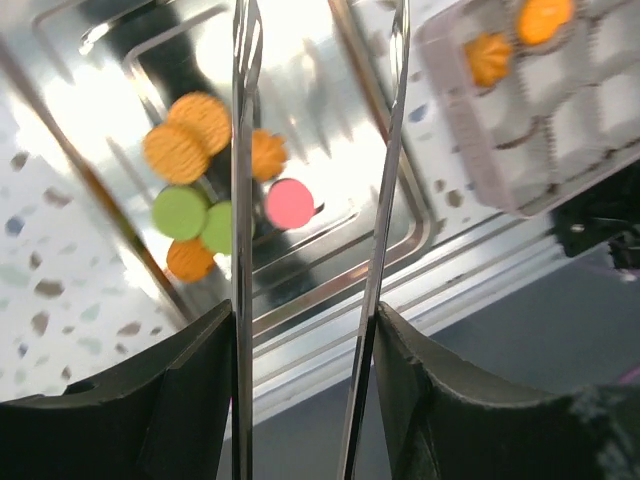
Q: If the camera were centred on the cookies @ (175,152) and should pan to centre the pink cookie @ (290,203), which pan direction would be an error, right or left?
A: left
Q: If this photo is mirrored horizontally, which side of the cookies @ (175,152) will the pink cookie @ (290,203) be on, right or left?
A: left
